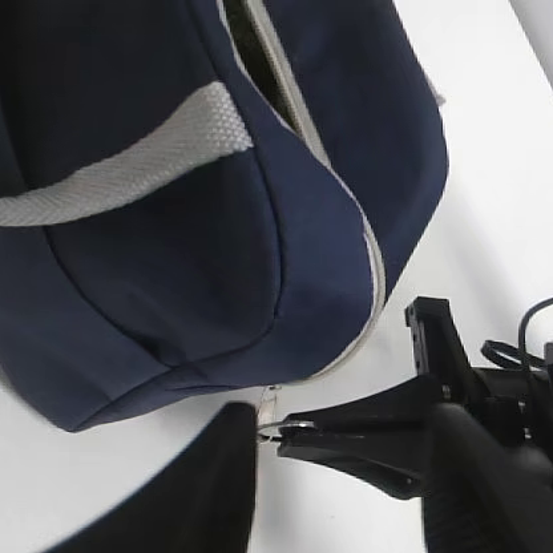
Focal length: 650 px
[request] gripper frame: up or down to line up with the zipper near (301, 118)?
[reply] Move up.
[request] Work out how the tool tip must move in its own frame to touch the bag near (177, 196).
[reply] The gripper should go 5.1 cm left, 3.0 cm up and 9.6 cm forward.
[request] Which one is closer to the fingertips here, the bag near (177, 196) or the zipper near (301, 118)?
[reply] Closer one's the bag.
